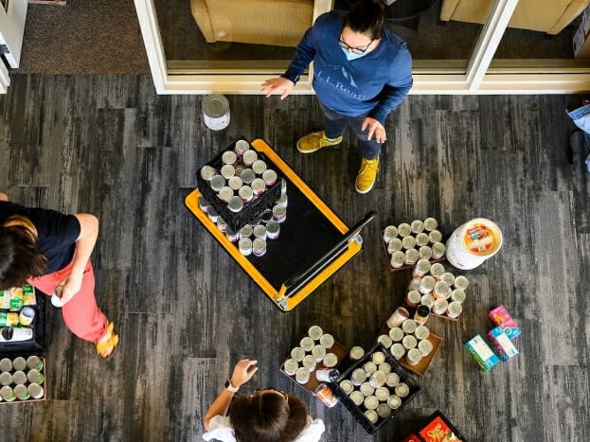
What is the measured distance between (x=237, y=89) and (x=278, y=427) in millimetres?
2497

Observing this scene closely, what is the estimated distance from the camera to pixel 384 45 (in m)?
3.28

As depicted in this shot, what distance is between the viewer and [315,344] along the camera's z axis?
13.3ft

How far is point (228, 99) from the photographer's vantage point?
4.62 metres

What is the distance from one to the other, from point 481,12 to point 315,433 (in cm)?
266

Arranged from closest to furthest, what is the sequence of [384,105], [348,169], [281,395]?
[281,395] → [384,105] → [348,169]

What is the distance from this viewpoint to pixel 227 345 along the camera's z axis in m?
4.14

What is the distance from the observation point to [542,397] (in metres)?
4.15

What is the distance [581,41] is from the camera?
14.8 ft

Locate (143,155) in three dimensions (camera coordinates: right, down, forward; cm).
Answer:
(-101, -44, 444)

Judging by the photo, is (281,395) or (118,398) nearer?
(281,395)

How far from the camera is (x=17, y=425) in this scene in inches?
154

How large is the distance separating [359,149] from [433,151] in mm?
485

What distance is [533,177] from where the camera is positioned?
4.56 meters

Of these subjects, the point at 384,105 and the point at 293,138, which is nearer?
the point at 384,105

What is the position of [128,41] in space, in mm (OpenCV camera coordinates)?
(-1164, -1254, 4665)

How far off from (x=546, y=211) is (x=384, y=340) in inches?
55.3

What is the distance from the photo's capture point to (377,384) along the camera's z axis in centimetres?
385

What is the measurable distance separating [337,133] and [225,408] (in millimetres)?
1782

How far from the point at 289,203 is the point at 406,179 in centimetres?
83

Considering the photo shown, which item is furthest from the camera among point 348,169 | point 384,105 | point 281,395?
point 348,169

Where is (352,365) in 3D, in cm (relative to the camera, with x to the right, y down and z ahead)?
(33, 83, 386)

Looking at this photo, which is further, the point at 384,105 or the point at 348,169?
the point at 348,169
